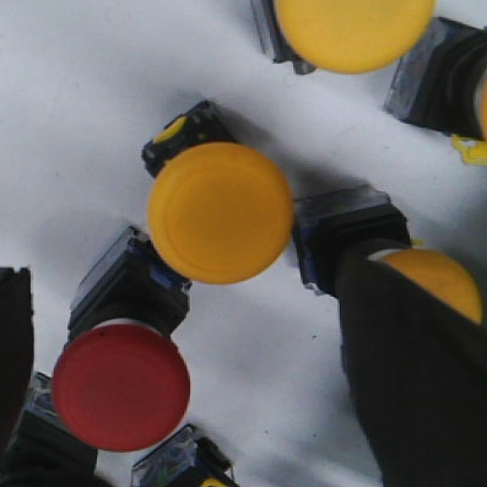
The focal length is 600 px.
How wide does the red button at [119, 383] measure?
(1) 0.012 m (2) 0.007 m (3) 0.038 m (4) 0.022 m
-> 3
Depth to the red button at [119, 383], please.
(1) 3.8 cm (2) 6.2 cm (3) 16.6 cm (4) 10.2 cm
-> 3
